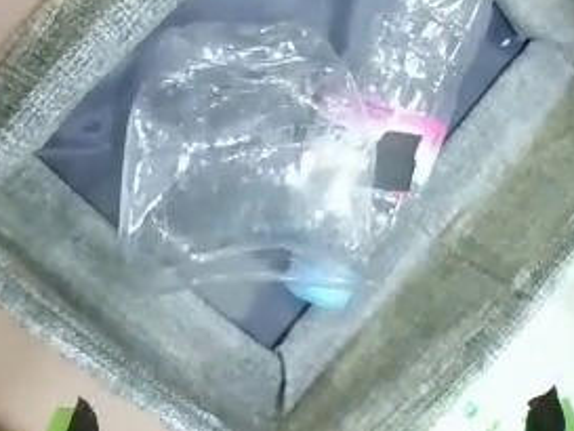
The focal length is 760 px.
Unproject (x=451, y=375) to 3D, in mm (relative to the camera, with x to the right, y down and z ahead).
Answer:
(74, 72, 333)

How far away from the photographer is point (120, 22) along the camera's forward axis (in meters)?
0.23

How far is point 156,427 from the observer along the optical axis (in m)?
0.36

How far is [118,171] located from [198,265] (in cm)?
5.7

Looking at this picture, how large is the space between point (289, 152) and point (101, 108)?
75mm

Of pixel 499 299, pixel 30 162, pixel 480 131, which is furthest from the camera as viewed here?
pixel 480 131

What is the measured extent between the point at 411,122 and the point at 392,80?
20 millimetres

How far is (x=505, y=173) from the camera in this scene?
1.273 feet

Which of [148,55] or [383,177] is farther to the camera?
[383,177]

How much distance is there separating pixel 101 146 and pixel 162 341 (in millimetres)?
95

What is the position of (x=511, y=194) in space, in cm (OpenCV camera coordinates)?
(11.5, -1.1, 37.8)

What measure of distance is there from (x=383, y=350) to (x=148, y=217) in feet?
0.44

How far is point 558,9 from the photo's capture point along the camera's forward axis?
36.0cm

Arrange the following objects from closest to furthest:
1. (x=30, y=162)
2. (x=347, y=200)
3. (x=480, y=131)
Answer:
1. (x=30, y=162)
2. (x=347, y=200)
3. (x=480, y=131)

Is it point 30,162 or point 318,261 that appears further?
point 318,261

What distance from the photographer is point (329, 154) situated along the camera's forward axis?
30.3 cm

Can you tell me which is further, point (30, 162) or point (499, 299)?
point (499, 299)

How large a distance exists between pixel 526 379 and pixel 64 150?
0.45m

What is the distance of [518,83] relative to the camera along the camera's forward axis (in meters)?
0.39

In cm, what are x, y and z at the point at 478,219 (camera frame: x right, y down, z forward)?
(9.8, 0.2, 38.1)

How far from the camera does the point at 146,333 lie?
0.33 meters

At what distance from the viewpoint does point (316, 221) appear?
31.1 cm

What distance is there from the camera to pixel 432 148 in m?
0.33
